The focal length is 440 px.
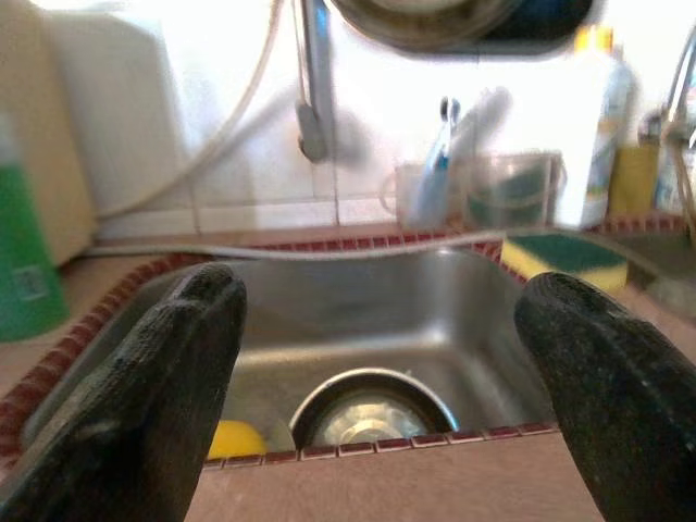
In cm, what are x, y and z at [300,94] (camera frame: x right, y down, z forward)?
(-6.3, -20.0, 53.6)

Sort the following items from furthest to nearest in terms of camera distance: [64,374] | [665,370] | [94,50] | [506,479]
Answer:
1. [94,50]
2. [64,374]
3. [506,479]
4. [665,370]

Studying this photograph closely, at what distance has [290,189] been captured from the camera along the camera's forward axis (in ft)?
1.901

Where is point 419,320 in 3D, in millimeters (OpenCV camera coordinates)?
(86, 80, 561)

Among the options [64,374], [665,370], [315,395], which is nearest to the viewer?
[665,370]

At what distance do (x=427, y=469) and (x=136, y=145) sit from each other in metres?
0.504

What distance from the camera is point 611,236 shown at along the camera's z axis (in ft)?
1.812

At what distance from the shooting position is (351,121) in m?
0.557

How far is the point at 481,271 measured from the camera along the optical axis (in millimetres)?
497

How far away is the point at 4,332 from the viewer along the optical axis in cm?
33.5

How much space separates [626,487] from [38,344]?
0.393 m

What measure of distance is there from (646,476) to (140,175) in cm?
59.1

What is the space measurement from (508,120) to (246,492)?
1.769ft

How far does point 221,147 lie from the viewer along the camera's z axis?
550 millimetres

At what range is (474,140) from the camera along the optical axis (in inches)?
22.98

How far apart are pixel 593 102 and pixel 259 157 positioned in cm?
39.6

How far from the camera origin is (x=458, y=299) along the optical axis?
531 millimetres

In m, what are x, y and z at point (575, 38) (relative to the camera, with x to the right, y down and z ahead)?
(0.264, -0.259, 0.517)

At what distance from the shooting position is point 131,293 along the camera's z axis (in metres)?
0.438

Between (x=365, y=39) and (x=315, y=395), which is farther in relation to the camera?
(x=365, y=39)

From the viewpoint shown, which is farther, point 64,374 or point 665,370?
point 64,374

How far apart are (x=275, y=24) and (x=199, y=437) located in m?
0.532

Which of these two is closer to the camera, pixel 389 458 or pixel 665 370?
pixel 665 370
